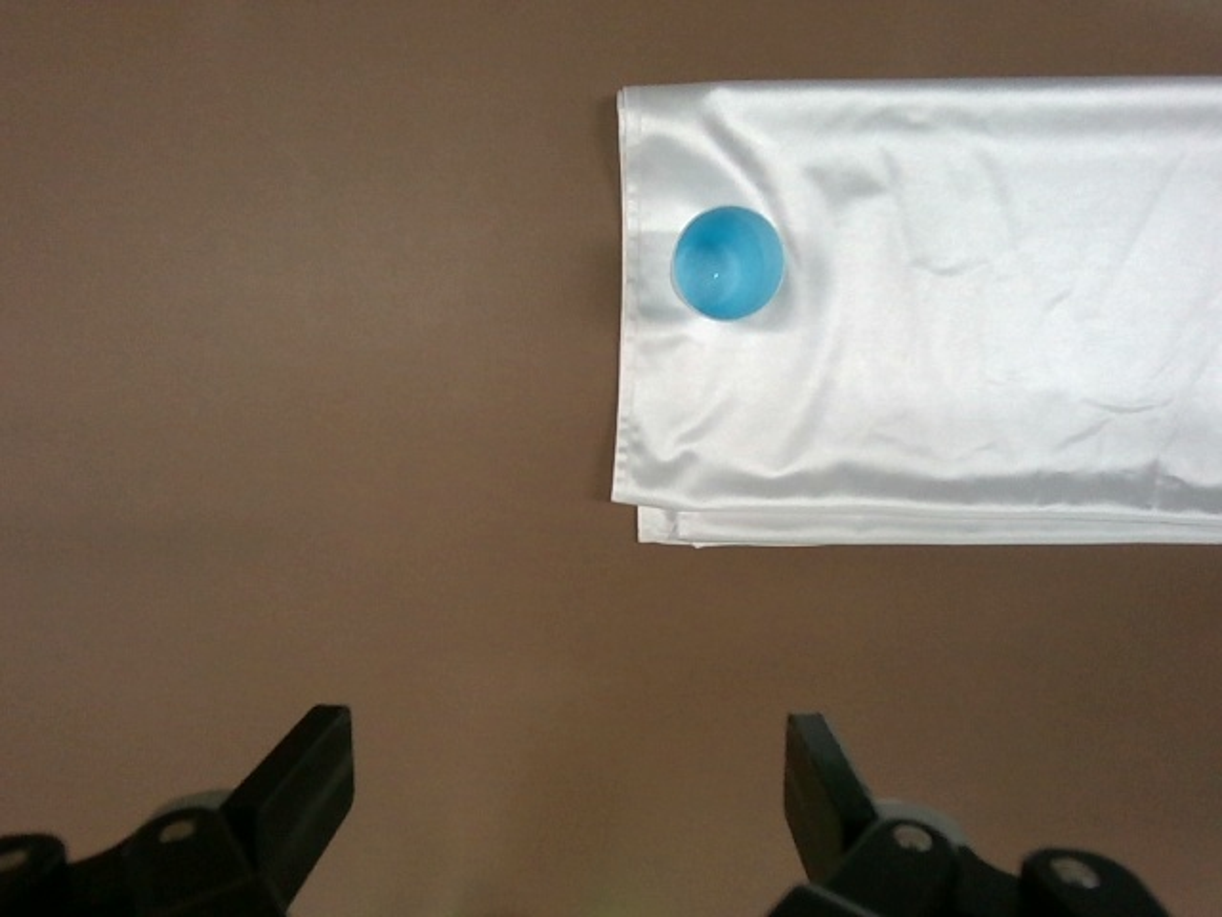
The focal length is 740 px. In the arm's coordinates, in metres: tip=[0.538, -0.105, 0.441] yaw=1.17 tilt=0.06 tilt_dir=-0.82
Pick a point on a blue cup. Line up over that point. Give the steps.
Blue cup: at (728, 268)
Where the gripper would land: (618, 466)
Offset right in the picture ≈ 0.078 m
Offset up in the picture ≈ 0.143 m
Picture right, in the arm's axes = (cos(yaw), sin(yaw)) = (cos(1.17), sin(1.17)) = (0.390, 0.921)
Picture up, in the arm's axes = (-sin(yaw), cos(yaw)) = (-0.921, 0.390)
Move = offset right * picture right + offset up * picture up = 0.078 * (0.390, 0.921) + 0.143 * (-0.921, 0.390) = (-0.101, 0.128) m
Goal = tip + move = (0.538, -0.105) + (-0.101, 0.128) = (0.437, 0.023) m
Distance to move = sqrt((-0.101)^2 + 0.128^2) = 0.163 m
Already lined up (within 0.02 m)? 0.163 >= 0.02, so no
